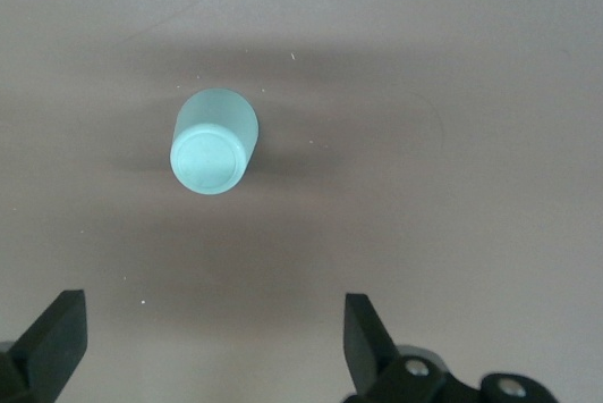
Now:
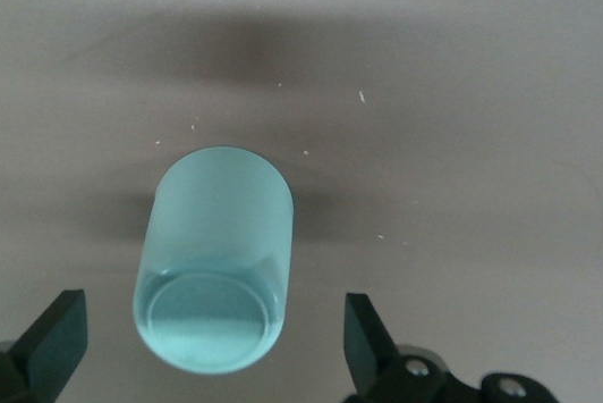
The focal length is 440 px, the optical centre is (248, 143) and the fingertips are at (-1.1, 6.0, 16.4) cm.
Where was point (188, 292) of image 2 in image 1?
[198, 144]
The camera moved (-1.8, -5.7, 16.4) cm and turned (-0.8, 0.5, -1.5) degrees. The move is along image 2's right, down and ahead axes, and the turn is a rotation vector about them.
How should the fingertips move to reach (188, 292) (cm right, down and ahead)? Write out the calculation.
Match in image 1: (198, 144)
Lens distortion: small
Without the rotation = (198, 144) rotated by (0.8, -0.5, 1.5) degrees = (194, 136)
Shift in y = 136 - 292 = -156 px
Pixels from centre = 136 - 143 = -7 px
Depth = (focal length · move down - pixels from centre · move ahead) / shift = (440 · (-5.7) - (-7) · 16.4) / (-156) = (-2508 - (-114.8)) / (-156) = -2393.2 / (-156) = 15.3 cm
Right of the camera = (x - centre x) · depth / focal length = (188 - 248) · 15.3 / 440 = -2.1 cm
Down from the camera = (y - centre y) · depth / focal length = (292 - 143) · 15.3 / 440 = 5.2 cm
Offset = (right, down, depth) - fingertips = (-2.1, 5.2, 15.3) - (-1.1, 6.0, 16.4) = (-1.0, -0.8, -1.1) cm
Between the fingers? yes
